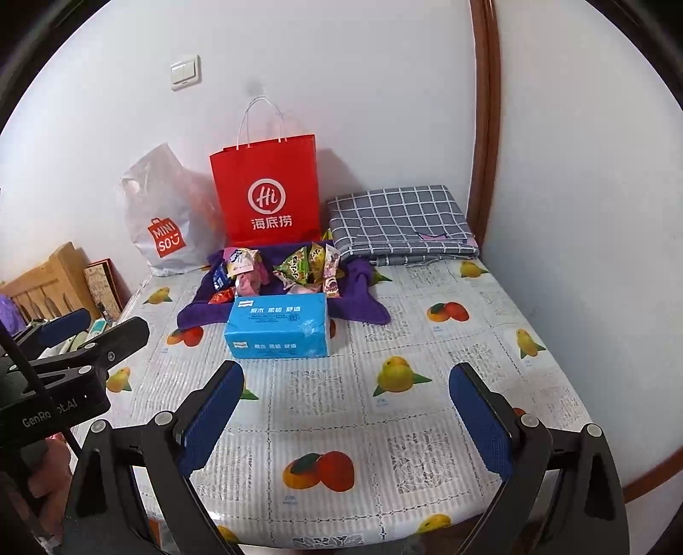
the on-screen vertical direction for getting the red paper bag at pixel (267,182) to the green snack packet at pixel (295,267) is down
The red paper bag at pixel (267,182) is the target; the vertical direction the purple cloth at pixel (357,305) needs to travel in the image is up.
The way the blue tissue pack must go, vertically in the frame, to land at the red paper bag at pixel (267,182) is up.
